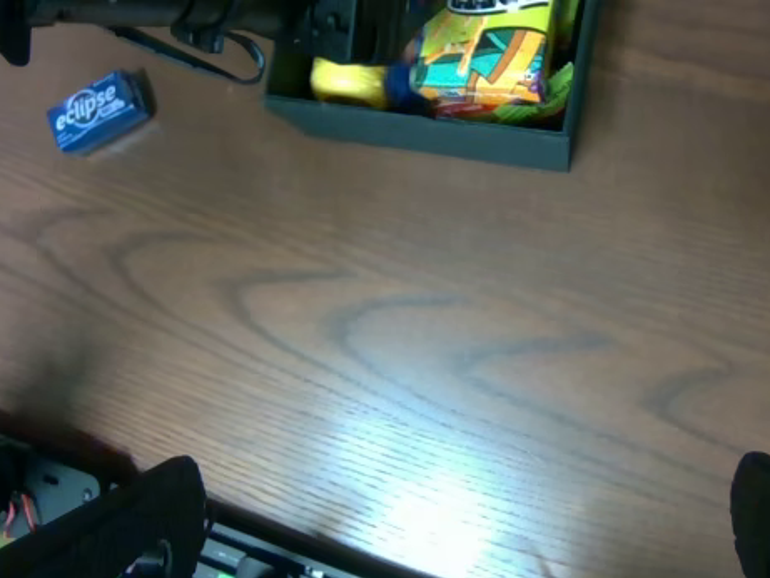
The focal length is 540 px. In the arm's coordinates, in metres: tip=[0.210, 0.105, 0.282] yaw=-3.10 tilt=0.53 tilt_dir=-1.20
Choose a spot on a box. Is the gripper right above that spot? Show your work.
Box: at (525, 147)
Where the gripper would land: (537, 375)
Gap right in the image ~ -0.006 m
Gap up in the image ~ 0.148 m
Image right, in the arm's axes = (cos(yaw), sin(yaw)) = (cos(-3.10), sin(-3.10)) = (-0.999, -0.042)
Image up, in the arm's axes = (-sin(yaw), cos(yaw)) = (0.042, -0.999)
Move = gap right * image right + gap up * image up = -0.006 * (-0.999, -0.042) + 0.148 * (0.042, -0.999) = (0.012, -0.148) m
Goal = tip + move = (0.210, 0.105) + (0.012, -0.148) = (0.222, -0.043) m
Distance to move = sqrt(0.012**2 + (-0.148)**2) = 0.148 m
Lined up (within 0.02 m)? 0.148 >= 0.02, so no
